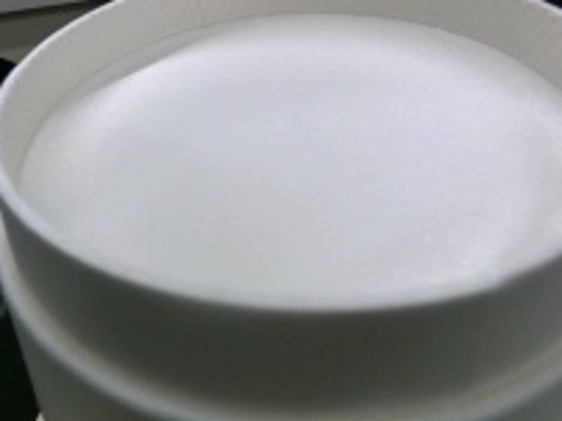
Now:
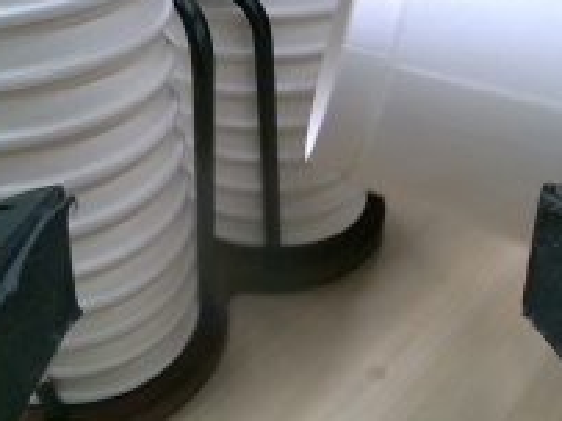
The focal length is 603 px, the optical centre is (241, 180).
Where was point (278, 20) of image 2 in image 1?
out of view
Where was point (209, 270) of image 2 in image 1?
out of view
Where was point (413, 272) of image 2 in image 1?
out of view
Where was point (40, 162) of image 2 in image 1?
out of view
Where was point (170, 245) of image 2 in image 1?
out of view
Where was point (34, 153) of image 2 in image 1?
out of view
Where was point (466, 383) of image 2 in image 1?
out of view
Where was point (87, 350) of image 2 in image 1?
out of view
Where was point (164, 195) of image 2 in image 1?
out of view
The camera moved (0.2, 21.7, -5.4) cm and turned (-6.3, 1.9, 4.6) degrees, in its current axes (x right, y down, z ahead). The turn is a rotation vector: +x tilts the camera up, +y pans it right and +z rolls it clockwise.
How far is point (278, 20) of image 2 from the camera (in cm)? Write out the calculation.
Same point in image 1: out of view, so can't triangulate
Estimated depth ≈ 20.4 cm
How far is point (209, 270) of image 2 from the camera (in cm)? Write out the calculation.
Same point in image 1: out of view, so can't triangulate
Estimated depth ≈ 22.2 cm
